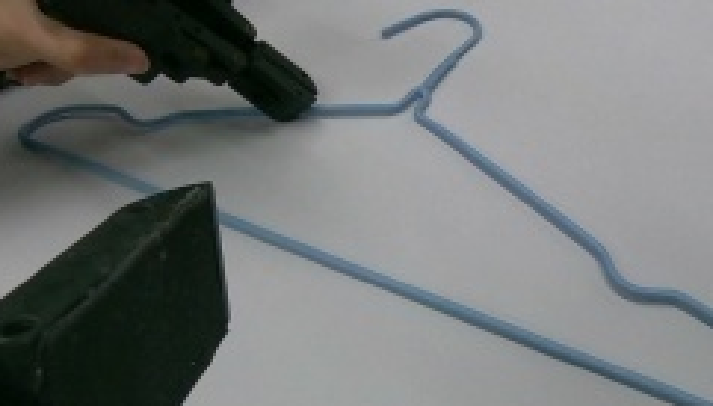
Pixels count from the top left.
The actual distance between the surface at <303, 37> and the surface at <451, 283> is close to 8.4 inches.
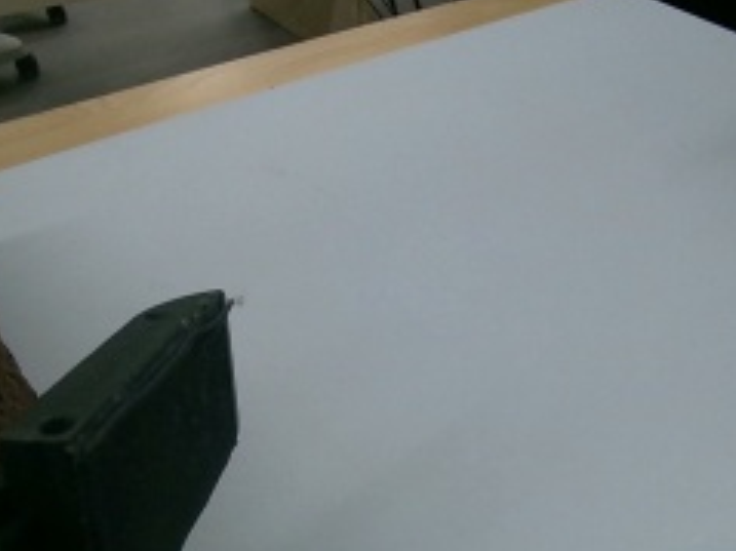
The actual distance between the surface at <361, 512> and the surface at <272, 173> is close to 8.8 inches.
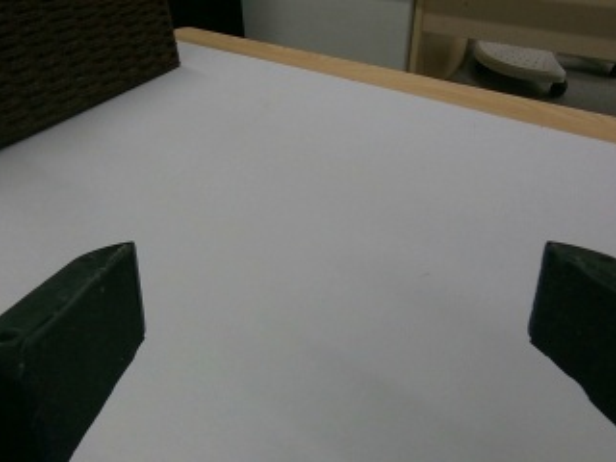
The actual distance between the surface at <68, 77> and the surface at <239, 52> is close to 9.4 inches.
